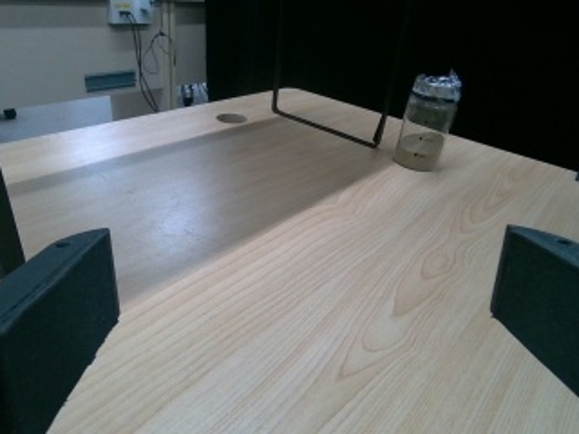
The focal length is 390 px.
### Compare the depth of the spot at pixel (210,134) and the spot at pixel (47,42). Which is farther?
The spot at pixel (47,42)

### Depth estimate for the spot at pixel (538,254), please. [inches] Round it.
3in

### How much distance lies between the spot at pixel (47,42) and the spot at pixel (58,250), point to point? [inches] Round it.
65in

### From the camera, how far is the spot at pixel (58,250)? [inches] Round it.
3in

